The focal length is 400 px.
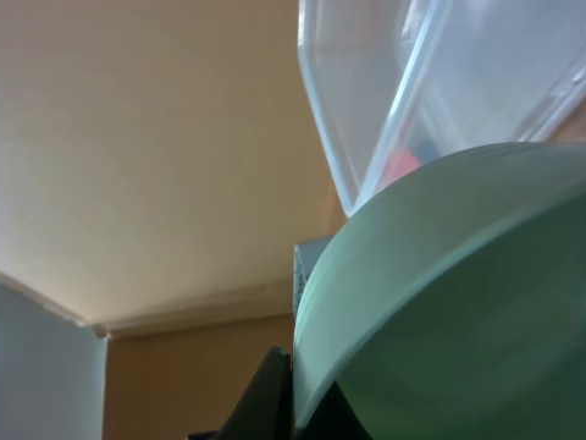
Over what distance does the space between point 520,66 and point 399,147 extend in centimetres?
9.1

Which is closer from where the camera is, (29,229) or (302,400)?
(302,400)

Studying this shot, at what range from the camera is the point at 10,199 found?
65.6 cm

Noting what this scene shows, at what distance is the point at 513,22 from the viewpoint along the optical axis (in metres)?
0.232

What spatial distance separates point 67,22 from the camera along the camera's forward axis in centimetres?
43.2

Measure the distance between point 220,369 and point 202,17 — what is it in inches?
39.46

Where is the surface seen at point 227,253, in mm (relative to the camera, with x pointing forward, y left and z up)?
(1028, 169, -87)

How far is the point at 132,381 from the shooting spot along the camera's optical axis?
3.700 feet

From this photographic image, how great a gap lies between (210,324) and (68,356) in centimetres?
88.5

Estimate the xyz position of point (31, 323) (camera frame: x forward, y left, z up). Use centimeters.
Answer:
(173.1, 115.4, -45.4)

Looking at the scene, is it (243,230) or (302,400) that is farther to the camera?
(243,230)

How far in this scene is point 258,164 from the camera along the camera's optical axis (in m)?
0.729

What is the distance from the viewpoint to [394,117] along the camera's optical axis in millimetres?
195

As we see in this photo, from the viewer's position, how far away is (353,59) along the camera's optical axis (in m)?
0.358

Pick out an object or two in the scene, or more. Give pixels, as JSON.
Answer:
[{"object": "clear tub", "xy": [431, 84]}, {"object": "bowl", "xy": [492, 293]}]

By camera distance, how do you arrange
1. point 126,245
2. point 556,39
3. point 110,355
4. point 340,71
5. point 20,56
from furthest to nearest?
point 110,355, point 126,245, point 20,56, point 340,71, point 556,39

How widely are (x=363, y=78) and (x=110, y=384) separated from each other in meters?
1.125

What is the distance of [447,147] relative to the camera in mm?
327
